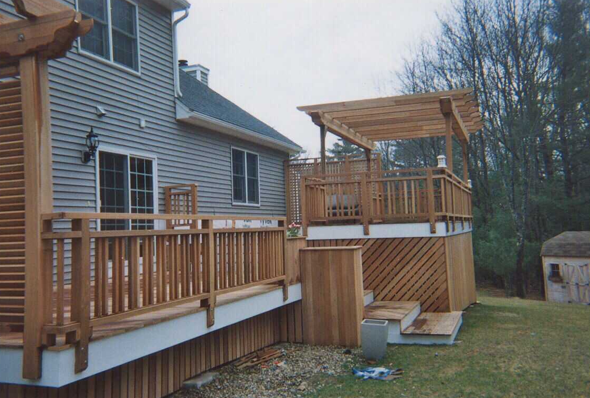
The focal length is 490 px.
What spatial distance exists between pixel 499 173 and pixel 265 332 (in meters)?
17.9

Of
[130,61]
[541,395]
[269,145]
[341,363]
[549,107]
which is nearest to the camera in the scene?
[541,395]

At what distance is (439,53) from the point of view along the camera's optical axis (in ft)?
75.6

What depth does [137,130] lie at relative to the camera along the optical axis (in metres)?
8.37

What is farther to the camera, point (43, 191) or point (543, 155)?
point (543, 155)

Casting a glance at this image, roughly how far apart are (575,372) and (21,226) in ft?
19.1

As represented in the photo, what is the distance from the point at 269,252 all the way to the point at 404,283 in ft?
11.5

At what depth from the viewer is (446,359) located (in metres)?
6.15

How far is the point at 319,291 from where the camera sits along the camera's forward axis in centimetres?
713

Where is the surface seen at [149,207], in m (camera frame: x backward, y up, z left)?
(-8.50, -0.15, 2.52)

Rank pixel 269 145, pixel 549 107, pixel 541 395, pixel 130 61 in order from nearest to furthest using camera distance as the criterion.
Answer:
pixel 541 395, pixel 130 61, pixel 269 145, pixel 549 107

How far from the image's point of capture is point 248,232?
5.65m

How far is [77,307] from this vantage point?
3.30 meters

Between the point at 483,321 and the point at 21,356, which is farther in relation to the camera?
the point at 483,321

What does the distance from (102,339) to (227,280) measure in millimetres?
1826

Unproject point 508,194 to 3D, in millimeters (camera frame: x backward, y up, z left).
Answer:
(-20249, 173, -8867)

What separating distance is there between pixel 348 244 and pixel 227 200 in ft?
10.6

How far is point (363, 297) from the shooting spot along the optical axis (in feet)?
23.9

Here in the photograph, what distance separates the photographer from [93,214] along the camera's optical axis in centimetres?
332

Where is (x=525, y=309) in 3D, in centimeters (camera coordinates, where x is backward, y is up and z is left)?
(-1061, -241, -502)

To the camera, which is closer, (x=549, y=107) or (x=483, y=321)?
(x=483, y=321)

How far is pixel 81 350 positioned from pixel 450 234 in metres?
7.19

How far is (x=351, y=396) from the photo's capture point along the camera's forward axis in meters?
4.96
